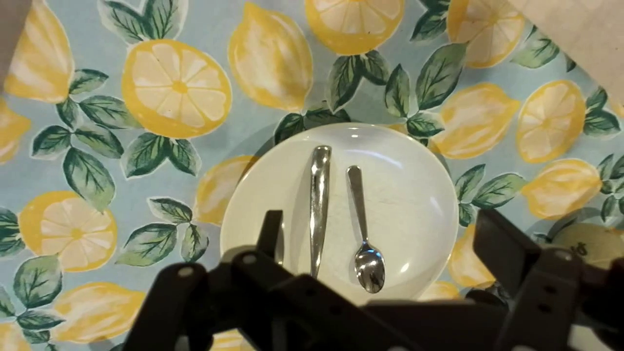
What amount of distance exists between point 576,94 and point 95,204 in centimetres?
44.1

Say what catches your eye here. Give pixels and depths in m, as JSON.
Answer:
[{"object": "silver fork", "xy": [319, 205], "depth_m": 0.327}, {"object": "smaller silver spoon", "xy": [369, 268], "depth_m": 0.345}, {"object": "white plate", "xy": [419, 205], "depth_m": 0.337}]

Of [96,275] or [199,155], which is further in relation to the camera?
[96,275]

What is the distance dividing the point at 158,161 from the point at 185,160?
2.1 cm

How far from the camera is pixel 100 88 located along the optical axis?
0.264 meters

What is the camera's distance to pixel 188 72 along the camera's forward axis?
0.886 ft

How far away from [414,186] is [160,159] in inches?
8.72

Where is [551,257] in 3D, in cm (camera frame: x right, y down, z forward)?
(7.6, 2.5, 11.4)

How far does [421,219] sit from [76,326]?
1.123 feet

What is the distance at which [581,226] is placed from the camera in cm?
36.8

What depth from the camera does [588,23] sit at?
12.21 inches

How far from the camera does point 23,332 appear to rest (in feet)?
1.084

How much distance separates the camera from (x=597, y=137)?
358 millimetres

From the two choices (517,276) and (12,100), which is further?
(12,100)

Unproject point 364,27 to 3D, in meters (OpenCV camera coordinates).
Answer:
(0.039, -0.118, 0.280)

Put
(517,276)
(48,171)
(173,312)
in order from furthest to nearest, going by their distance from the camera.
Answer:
(48,171) → (517,276) → (173,312)

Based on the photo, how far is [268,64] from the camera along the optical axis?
27.8 cm

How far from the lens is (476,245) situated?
16.1cm
